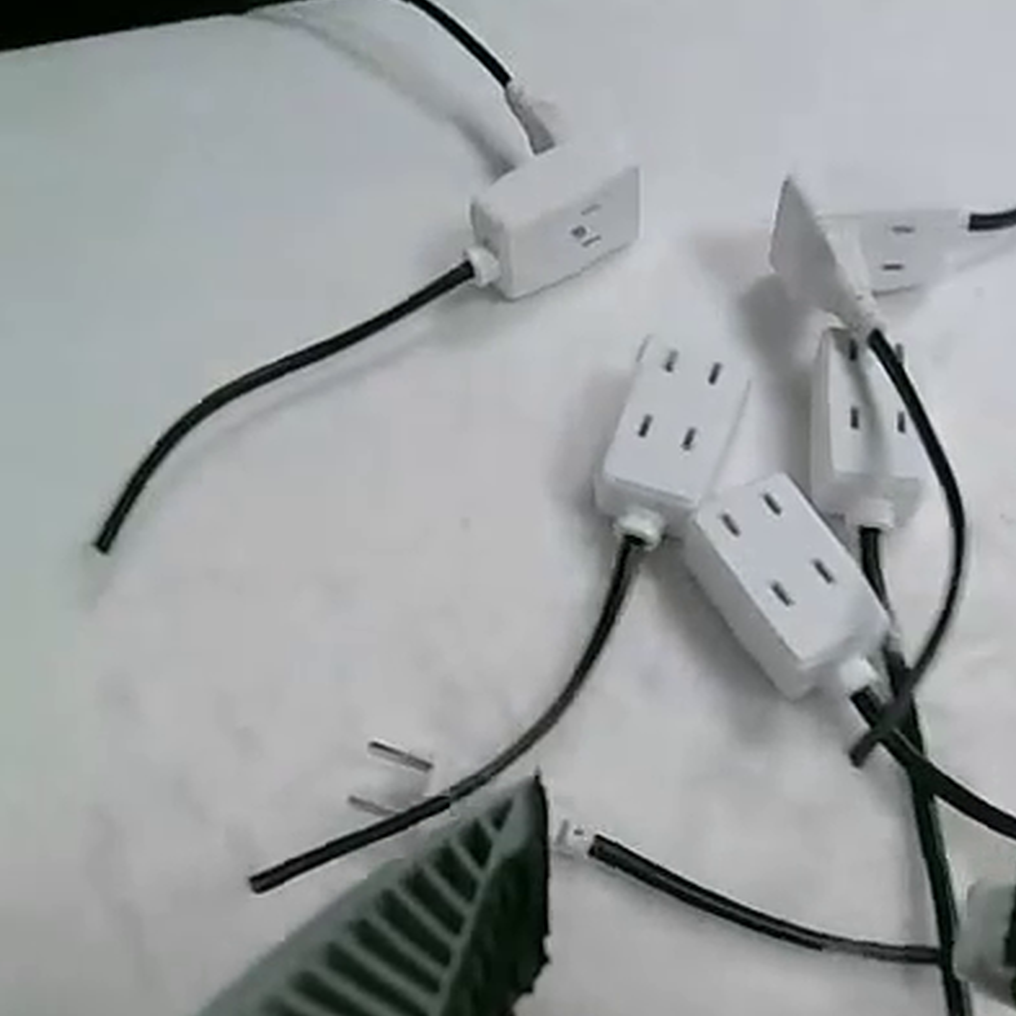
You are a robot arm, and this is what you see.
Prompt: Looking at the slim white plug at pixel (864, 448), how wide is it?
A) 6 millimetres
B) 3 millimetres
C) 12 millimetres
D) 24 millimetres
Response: D) 24 millimetres

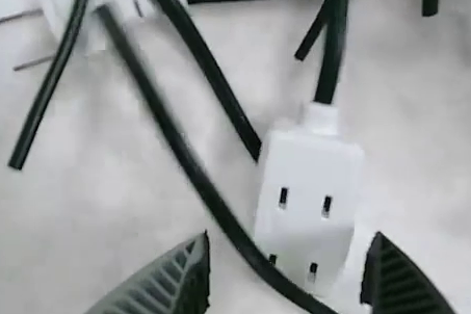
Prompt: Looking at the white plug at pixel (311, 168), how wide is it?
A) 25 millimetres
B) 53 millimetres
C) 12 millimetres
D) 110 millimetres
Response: A) 25 millimetres

